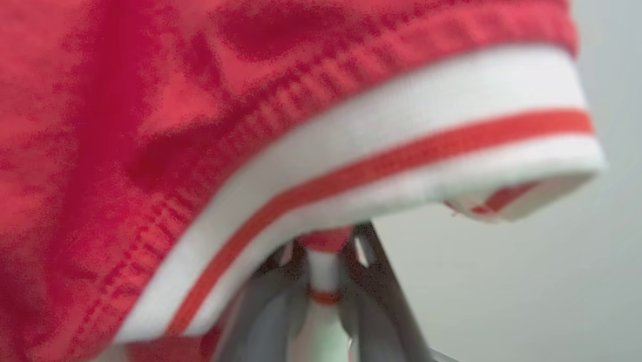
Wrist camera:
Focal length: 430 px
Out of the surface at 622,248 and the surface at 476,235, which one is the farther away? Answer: the surface at 476,235
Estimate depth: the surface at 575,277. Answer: 59.8 centimeters
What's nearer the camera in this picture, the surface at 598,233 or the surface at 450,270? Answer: the surface at 598,233
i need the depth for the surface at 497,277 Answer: 65.4 centimeters
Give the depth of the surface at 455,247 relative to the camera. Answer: 67.5 centimeters
